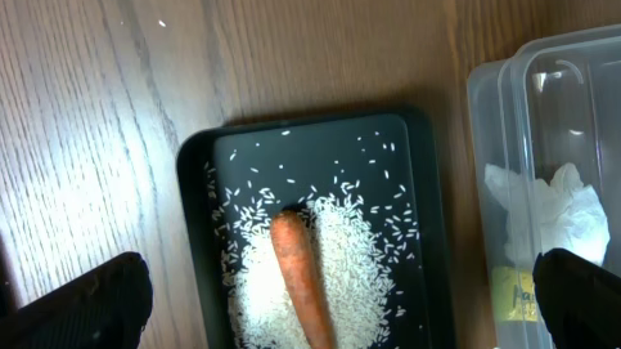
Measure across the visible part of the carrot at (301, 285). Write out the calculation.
Actual span ≈ 2.5 cm
Opposite edges: (288, 289), (318, 280)
Span in the image = √((318 - 288)² + (289 - 280)²) = 31 px
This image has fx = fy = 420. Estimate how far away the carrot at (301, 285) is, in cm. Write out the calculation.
Distance = focal length × actual span / span in the image = 420 × 2.5 / 31 = 33.9 cm
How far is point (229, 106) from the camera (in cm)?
33.0
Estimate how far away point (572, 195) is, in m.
0.348
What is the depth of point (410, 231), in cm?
35.5
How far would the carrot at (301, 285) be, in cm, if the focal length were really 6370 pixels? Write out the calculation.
Distance = focal length × actual span / span in the image = 6370 × 2.5 / 31 = 513.7 cm
